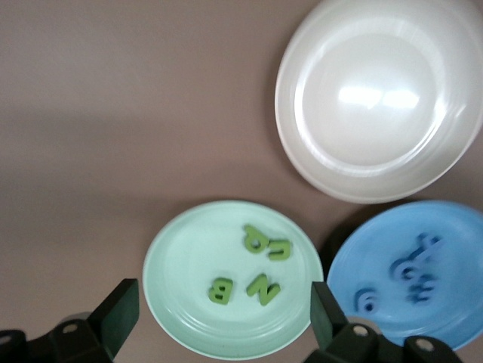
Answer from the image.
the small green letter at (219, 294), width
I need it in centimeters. 2.2
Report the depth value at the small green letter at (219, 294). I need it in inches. 13.7
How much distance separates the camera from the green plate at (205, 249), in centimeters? 33.5
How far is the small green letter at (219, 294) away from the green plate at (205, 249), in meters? 0.060
